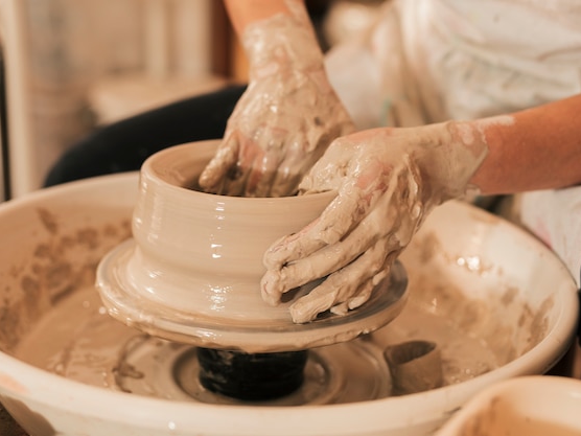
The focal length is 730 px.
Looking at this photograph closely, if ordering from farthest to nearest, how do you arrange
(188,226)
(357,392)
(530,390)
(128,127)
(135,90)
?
(135,90) → (128,127) → (357,392) → (188,226) → (530,390)

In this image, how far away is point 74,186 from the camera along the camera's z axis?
123 centimetres

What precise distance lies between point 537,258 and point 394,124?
425mm

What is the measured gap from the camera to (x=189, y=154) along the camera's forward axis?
100cm

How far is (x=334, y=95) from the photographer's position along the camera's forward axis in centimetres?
106

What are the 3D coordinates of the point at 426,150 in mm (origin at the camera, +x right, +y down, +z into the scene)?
(162, -81, 872)

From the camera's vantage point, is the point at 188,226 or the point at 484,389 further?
the point at 188,226

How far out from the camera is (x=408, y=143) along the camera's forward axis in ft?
2.80

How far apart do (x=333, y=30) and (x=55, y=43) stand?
1040 millimetres

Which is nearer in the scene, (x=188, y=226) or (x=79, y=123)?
(x=188, y=226)

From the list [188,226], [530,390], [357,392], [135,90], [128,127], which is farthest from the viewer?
[135,90]

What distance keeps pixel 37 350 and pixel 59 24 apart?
1.89m

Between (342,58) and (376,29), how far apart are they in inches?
3.9

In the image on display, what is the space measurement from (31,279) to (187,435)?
627 millimetres

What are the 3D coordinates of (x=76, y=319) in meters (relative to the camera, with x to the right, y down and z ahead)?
(-0.34, 0.16, 1.17)

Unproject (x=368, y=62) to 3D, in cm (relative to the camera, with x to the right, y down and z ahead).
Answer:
(16, -31, 148)

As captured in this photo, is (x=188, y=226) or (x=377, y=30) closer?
(x=188, y=226)

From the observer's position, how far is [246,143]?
0.99 m

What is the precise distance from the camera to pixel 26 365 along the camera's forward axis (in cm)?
68

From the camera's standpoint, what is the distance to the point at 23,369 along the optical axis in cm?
68

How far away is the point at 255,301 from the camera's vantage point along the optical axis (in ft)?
2.75

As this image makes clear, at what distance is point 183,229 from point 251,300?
0.37 ft

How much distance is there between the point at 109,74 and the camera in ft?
9.62
